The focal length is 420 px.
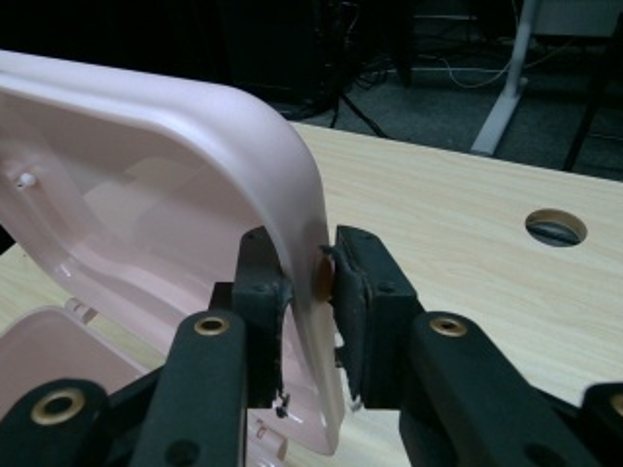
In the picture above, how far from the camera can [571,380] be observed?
32.0 centimetres

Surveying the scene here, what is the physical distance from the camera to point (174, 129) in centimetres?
8.1

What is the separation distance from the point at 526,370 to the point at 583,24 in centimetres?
145.3

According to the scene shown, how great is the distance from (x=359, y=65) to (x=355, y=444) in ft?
6.09

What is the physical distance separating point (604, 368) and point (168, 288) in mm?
311

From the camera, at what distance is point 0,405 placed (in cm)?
25.0

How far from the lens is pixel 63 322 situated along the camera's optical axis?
0.811 feet

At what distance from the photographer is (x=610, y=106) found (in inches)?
60.61

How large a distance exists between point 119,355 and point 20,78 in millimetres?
166

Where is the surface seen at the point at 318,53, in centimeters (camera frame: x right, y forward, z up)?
(2.2, 158.1, 67.1)

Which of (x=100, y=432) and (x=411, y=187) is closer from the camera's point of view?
(x=100, y=432)

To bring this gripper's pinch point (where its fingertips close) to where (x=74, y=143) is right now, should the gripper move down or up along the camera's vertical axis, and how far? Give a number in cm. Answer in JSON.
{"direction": "up", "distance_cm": 4.7}

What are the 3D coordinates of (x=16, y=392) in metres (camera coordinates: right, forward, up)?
(-0.192, 0.256, -0.104)

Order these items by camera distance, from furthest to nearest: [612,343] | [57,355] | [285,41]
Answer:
[285,41] → [612,343] → [57,355]

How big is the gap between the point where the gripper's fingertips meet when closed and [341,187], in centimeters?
38.4

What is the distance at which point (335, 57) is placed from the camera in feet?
5.91

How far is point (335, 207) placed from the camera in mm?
469

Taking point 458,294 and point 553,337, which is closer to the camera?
point 553,337

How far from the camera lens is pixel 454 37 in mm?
2068

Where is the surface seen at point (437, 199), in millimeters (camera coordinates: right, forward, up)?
(130, 459, 36)

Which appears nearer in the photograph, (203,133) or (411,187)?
(203,133)

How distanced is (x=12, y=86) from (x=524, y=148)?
1.58 metres

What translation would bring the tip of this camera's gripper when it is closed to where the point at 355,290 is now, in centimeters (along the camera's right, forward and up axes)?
(1.1, -3.0, -0.3)

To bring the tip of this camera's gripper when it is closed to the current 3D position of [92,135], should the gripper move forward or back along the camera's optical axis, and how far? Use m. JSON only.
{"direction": "forward", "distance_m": 0.047}

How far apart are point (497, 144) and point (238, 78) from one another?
0.99 m

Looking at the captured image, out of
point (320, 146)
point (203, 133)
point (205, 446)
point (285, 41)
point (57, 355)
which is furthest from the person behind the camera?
point (285, 41)

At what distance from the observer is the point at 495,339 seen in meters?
0.35
